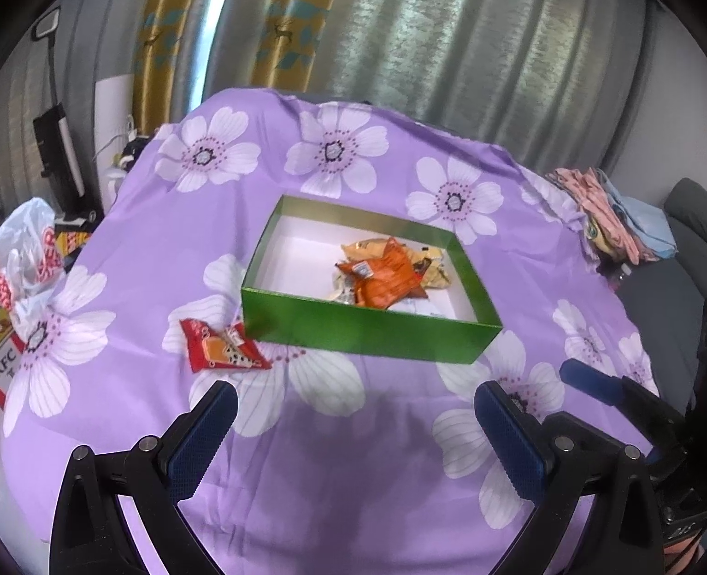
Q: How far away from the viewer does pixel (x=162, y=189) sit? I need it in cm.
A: 42 cm
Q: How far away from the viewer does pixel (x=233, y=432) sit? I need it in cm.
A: 20 cm
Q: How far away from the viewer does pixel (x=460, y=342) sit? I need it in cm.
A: 28 cm
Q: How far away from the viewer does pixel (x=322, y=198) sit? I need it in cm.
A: 57 cm
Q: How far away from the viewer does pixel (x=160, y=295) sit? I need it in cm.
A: 27 cm
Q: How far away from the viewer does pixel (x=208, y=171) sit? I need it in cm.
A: 51 cm
